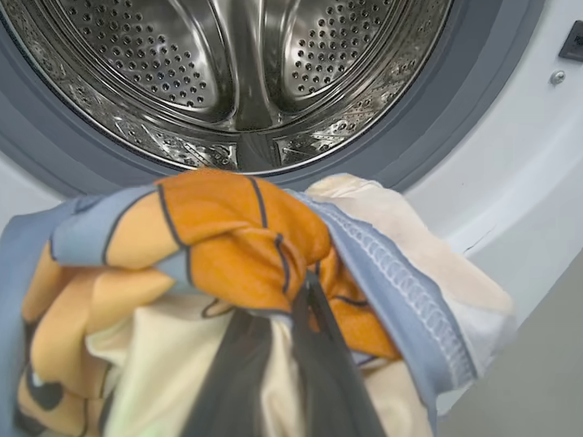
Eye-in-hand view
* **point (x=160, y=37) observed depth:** 47.5 centimetres.
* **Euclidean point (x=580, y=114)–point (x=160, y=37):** 43.6 centimetres.
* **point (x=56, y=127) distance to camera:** 22.9 centimetres.
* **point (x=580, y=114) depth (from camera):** 24.9 centimetres.
